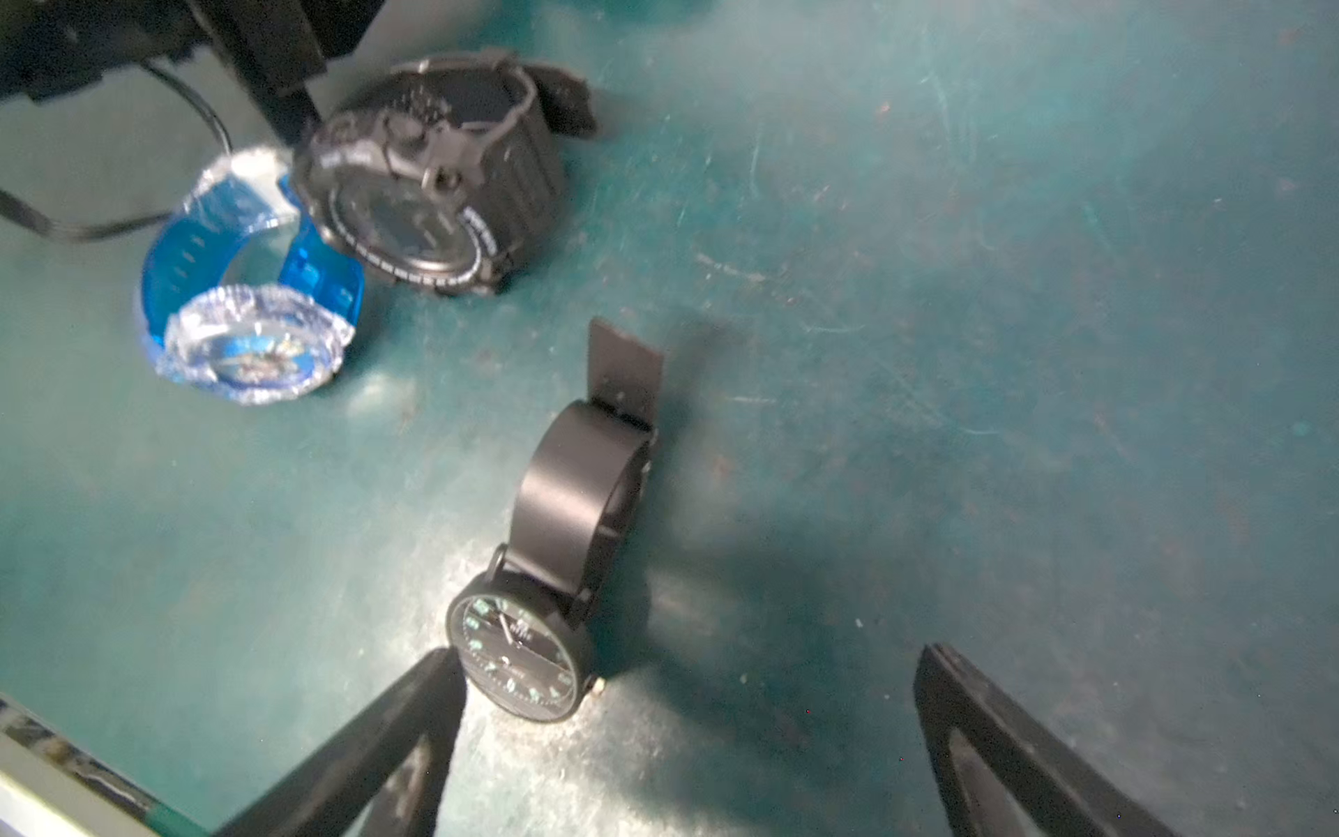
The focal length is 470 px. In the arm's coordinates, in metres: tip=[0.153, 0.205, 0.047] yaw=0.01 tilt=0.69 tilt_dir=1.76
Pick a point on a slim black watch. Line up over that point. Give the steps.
Slim black watch: at (549, 566)
Going straight down, the gripper lands at: (708, 629)
Error right in the image ≈ -0.034 m
Error up in the image ≈ 0.019 m
Image right, in the arm's axes = (cos(yaw), sin(yaw)) = (cos(0.01), sin(0.01)) = (1.000, 0.010)
Image up, in the arm's axes = (-sin(yaw), cos(yaw)) = (-0.010, 1.000)
Move = error right × image right + error up × image up = -0.034 × (1.000, 0.010) + 0.019 × (-0.010, 1.000) = (-0.034, 0.019) m
Goal = tip + move = (0.153, 0.205) + (-0.034, 0.019) = (0.119, 0.224) m
Distance to move = √((-0.034)² + 0.019²) = 0.039 m
Lined up before the move (within 0.02 m)? 0.039 ≥ 0.02, so no
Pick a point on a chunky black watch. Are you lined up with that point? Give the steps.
Chunky black watch: at (435, 181)
Going straight down, the gripper lands at: (708, 629)
Error right in the image ≈ -0.063 m
Error up in the image ≈ 0.106 m
Image right, in the arm's axes = (cos(yaw), sin(yaw)) = (cos(0.01), sin(0.01)) = (1.000, 0.010)
Image up, in the arm's axes = (-sin(yaw), cos(yaw)) = (-0.010, 1.000)
Move = error right × image right + error up × image up = -0.063 × (1.000, 0.010) + 0.106 × (-0.010, 1.000) = (-0.064, 0.105) m
Goal = tip + move = (0.153, 0.205) + (-0.064, 0.105) = (0.089, 0.310) m
Distance to move = √((-0.064)² + 0.105²) = 0.123 m
Lined up (within 0.02 m)? 0.123 ≥ 0.02, so no
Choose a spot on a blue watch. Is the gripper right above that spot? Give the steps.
Blue watch: at (246, 318)
Going straight down, the gripper lands at: (708, 629)
Error right in the image ≈ -0.124 m
Error up in the image ≈ 0.078 m
Image right, in the arm's axes = (cos(yaw), sin(yaw)) = (cos(0.01), sin(0.01)) = (1.000, 0.010)
Image up, in the arm's axes = (-sin(yaw), cos(yaw)) = (-0.010, 1.000)
Move = error right × image right + error up × image up = -0.124 × (1.000, 0.010) + 0.078 × (-0.010, 1.000) = (-0.125, 0.077) m
Goal = tip + move = (0.153, 0.205) + (-0.125, 0.077) = (0.028, 0.282) m
Distance to move = √((-0.125)² + 0.077²) = 0.147 m
Lined up (within 0.02 m)? 0.147 ≥ 0.02, so no
